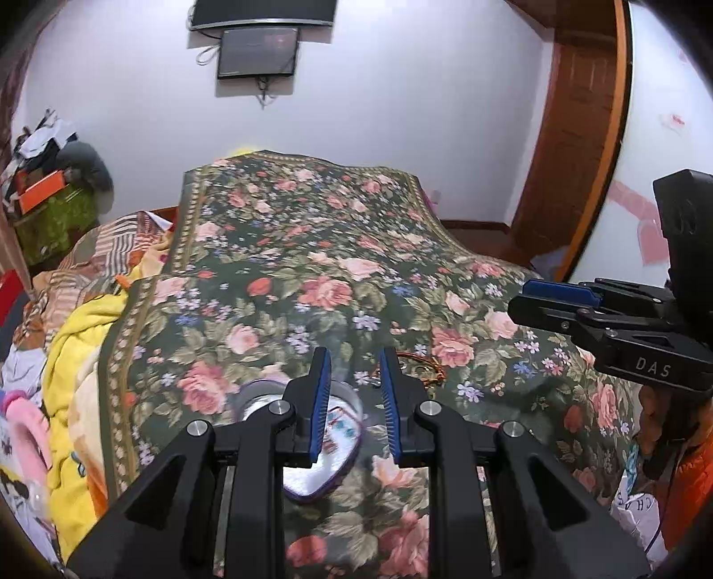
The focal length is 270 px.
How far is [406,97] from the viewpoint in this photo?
4.357 feet

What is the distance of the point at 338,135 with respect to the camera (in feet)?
4.535

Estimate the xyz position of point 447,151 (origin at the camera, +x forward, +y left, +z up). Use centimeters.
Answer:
(163.3, -61.1, 92.1)

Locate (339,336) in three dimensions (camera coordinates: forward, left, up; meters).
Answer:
(0.277, 0.019, -0.051)

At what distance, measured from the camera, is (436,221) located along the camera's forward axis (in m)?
0.827

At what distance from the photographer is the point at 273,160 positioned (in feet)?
2.485

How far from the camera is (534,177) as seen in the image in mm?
1725

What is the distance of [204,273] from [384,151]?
1496 millimetres

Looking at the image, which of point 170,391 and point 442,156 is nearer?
point 170,391

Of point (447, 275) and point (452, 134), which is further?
point (452, 134)

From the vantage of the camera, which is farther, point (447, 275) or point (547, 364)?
point (447, 275)

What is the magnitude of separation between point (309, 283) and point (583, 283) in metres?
0.280

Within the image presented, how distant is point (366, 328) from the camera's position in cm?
28.9

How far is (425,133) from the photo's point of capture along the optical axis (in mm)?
1512

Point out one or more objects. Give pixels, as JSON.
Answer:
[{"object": "wooden door", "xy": [575, 147]}, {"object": "white heart-shaped jewelry box", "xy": [319, 463]}]

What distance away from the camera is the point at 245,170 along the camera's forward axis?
2.168 feet

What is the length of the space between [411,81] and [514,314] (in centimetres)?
167.2

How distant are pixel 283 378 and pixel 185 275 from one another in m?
0.207
